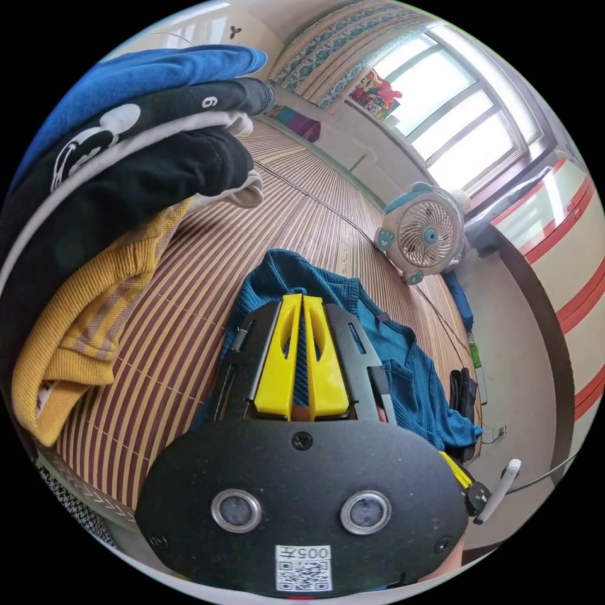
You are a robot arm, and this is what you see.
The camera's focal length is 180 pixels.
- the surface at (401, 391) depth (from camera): 11.1 inches.
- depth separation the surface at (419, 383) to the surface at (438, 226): 3.7 inches.
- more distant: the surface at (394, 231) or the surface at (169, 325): The surface at (394, 231).
